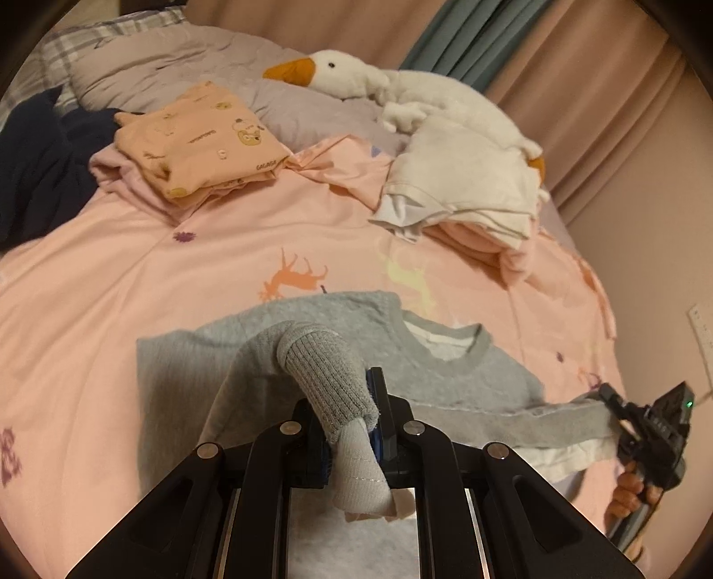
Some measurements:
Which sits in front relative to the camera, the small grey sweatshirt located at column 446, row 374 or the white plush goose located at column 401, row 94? the small grey sweatshirt
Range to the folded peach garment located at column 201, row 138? approx. 217mm
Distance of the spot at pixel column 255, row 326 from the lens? approx. 215mm
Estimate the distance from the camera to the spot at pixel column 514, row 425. approx. 177mm
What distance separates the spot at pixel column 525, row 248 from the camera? approx. 362mm
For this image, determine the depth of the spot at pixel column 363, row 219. approx. 368mm
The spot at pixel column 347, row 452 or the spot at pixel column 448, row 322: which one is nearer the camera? the spot at pixel column 347, row 452
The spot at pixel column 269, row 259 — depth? approx. 266mm
